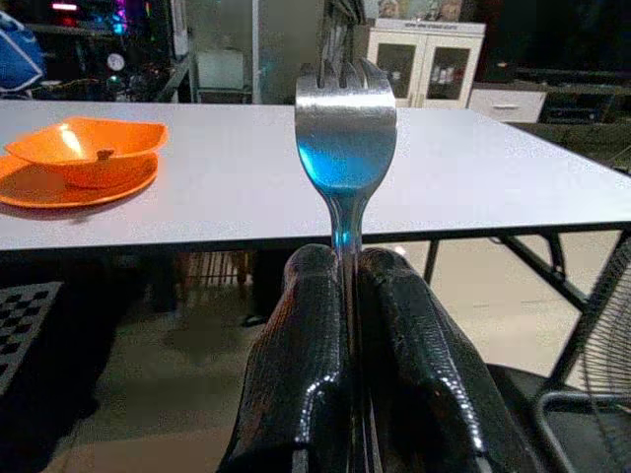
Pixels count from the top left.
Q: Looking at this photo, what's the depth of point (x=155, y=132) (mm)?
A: 558 millimeters.
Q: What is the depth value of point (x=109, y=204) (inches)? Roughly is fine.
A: 18 inches.
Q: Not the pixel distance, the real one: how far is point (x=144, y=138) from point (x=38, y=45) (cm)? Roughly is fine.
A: 94 centimeters.
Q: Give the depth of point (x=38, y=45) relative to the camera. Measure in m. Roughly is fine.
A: 1.18 meters.
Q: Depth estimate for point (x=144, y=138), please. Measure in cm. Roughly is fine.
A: 56 centimeters.
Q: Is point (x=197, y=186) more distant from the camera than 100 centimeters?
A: No.
